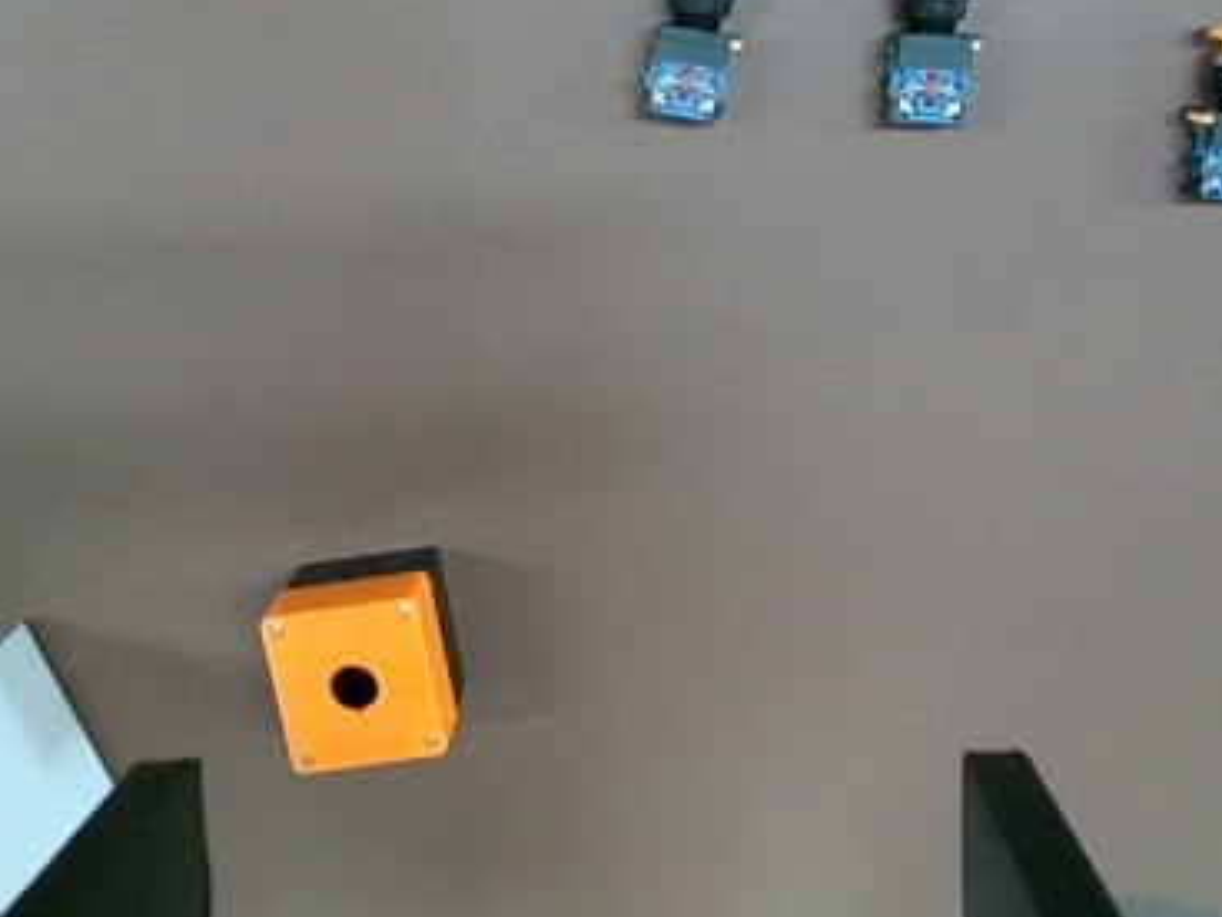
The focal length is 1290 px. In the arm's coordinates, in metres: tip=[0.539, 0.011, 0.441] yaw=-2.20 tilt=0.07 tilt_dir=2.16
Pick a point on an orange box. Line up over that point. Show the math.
Orange box: pixel (363, 652)
Going straight down, the gripper lands at: (658, 265)
Gap right in the image ≈ -0.134 m
Gap up in the image ≈ -0.166 m
Image right, in the arm's axes = (cos(yaw), sin(yaw)) = (cos(-2.20), sin(-2.20)) = (-0.589, -0.808)
Image up, in the arm's axes = (-sin(yaw), cos(yaw)) = (0.808, -0.589)
Move = gap right × image right + gap up × image up = -0.134 × (-0.589, -0.808) + (-0.166) × (0.808, -0.589) = (-0.055, 0.206) m
New position = tip + move = (0.539, 0.011) + (-0.055, 0.206) = (0.484, 0.217) m
Length of the move = √((-0.055)² + 0.206²) = 0.213 m
Lined up to begin with (within 0.02 m)? 0.213 ≥ 0.02, so no
